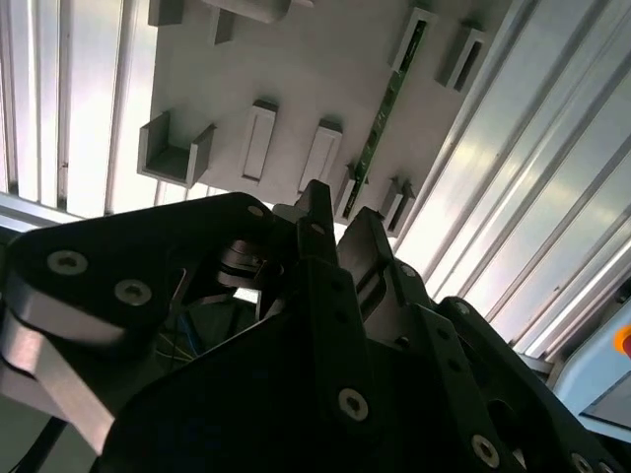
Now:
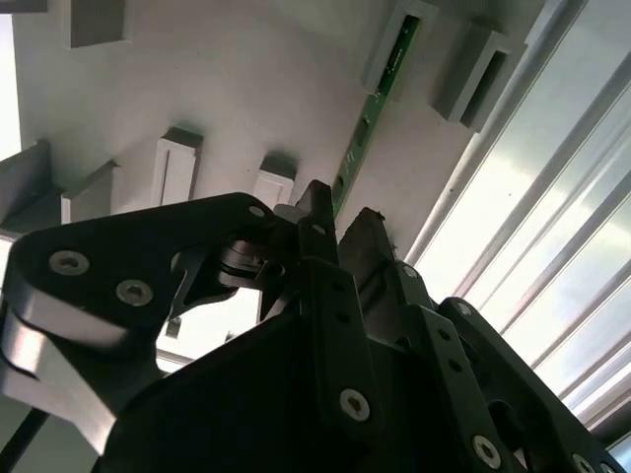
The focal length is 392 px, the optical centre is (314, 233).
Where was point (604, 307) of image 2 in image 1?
[568, 231]
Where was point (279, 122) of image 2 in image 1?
[331, 94]
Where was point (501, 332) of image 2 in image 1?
[492, 254]
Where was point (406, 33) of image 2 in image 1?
[418, 32]
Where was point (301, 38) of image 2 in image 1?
[347, 36]
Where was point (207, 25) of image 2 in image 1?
[286, 29]
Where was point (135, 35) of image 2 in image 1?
[237, 37]
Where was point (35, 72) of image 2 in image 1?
[167, 64]
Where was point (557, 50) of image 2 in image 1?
[520, 39]
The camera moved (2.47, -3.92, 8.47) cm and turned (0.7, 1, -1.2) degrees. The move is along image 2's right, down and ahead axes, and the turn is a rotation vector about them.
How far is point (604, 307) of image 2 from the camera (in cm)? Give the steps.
In image 1: (568, 231)
Lens distortion: small
Without the rotation = (568, 231) rotated by (-0.7, -1, 1.2) degrees = (558, 241)
Shift in y = 241 - 307 = -66 px
Pixels from centre = 241 - 233 = 8 px
Depth = (focal length · move down - pixels from centre · move ahead) / shift = (392 · (-3.92) - 8 · 8.47) / (-66) = (-1536.64 - 67.76) / (-66) = -1604.4 / (-66) = 24.3 cm
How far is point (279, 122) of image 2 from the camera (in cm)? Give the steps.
In image 1: (331, 94)
Lens distortion: small
Without the rotation = (331, 94) rotated by (-0.7, -1, 1.2) degrees = (327, 100)
Shift in x = 327 - 279 = 48 px
Pixels from centre = 327 - 314 = 13 px
Depth = (focal length · move right - pixels from centre · move ahead) / shift = (392 · 2.47 - 13 · 8.47) / 48 = (968.24 - 110.11) / 48 = 858.13 / 48 = 17.9 cm
